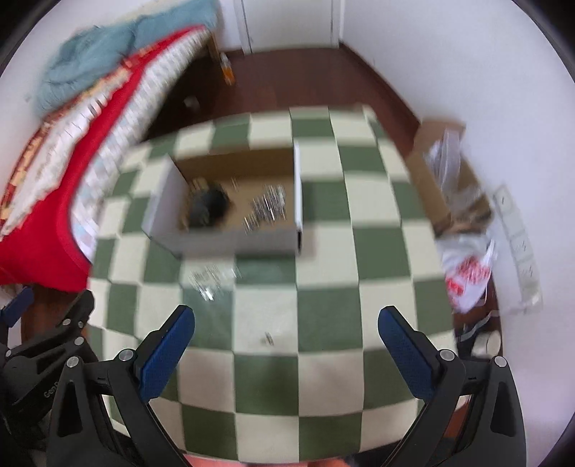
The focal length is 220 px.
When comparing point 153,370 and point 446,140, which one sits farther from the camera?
point 446,140

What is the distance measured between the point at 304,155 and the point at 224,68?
1.346 metres

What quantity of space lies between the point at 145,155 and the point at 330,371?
1.612 feet

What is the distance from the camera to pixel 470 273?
467mm

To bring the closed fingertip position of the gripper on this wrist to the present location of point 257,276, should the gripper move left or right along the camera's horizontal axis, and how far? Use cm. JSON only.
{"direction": "left", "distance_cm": 3.5}

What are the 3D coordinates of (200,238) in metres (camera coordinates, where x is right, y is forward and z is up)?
(-0.090, 0.221, 0.007)

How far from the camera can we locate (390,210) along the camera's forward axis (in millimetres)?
281

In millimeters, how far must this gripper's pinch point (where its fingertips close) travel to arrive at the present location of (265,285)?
129

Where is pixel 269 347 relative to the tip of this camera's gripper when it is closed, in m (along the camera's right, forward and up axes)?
(-0.019, 0.099, -0.077)

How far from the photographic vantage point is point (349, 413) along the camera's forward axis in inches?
7.51

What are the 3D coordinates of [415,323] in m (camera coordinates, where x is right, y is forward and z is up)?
(0.158, 0.224, -0.096)

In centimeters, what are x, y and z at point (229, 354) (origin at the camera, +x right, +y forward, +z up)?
(-6.4, 22.7, -12.5)

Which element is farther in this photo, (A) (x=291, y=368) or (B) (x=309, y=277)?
(B) (x=309, y=277)

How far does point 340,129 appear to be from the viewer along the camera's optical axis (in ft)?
1.132

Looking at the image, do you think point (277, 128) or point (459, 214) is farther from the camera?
point (459, 214)

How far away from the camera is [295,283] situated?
25.4cm

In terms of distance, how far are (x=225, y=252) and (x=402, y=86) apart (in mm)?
1323

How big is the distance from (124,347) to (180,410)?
0.119 m

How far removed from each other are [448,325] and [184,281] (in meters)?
0.349

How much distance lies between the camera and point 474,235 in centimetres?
51.2

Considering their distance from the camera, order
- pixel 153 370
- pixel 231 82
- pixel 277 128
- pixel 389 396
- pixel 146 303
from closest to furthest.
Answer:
pixel 153 370
pixel 389 396
pixel 146 303
pixel 277 128
pixel 231 82

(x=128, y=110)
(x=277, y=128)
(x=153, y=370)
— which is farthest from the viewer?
(x=128, y=110)

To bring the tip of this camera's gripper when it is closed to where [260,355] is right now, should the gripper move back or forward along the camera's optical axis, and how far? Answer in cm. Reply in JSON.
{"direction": "forward", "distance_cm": 9.5}

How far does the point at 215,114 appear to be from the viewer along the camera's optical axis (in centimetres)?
104.3

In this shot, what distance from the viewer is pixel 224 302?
25.0 centimetres

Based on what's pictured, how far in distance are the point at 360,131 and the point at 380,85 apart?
1239 mm

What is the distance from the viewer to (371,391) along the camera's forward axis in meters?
0.199
